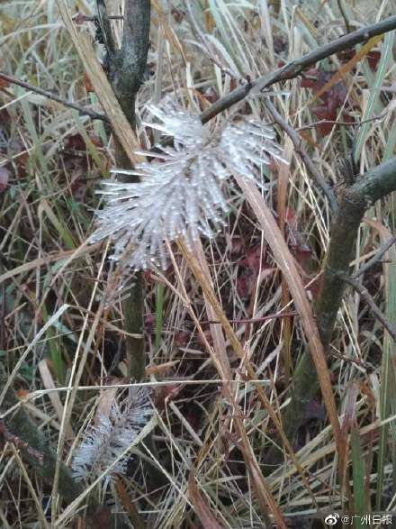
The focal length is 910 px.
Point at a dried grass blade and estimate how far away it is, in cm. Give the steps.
Position in the image: (299, 301)
Edge pixels: (237, 177), (342, 460)
Span in the image = sqrt((342 - 237)^2 + (460 - 177)^2) = 302 px
True span ≈ 18.6 cm
Depth = focal length * true span / span in the image = 910 * 18.6 / 302 = 56.0 cm
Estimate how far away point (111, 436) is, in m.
0.62
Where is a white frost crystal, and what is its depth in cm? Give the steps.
Position in the image: (181, 185)
Edge pixels: (112, 255), (256, 120)
Span in the image = sqrt((256 - 112)^2 + (255 - 120)^2) = 197 px
True span ≈ 8.4 cm
Depth = focal length * true span / span in the image = 910 * 8.4 / 197 = 38.8 cm
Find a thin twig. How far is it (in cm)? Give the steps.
Position in the image: (302, 154)
Edge pixels: (266, 97), (337, 208)
Span in the image = sqrt((337 - 266)^2 + (208 - 97)^2) = 132 px
True span ≈ 7.1 cm
Depth = focal length * true span / span in the image = 910 * 7.1 / 132 = 48.9 cm
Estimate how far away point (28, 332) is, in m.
0.81
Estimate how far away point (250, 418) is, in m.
0.74
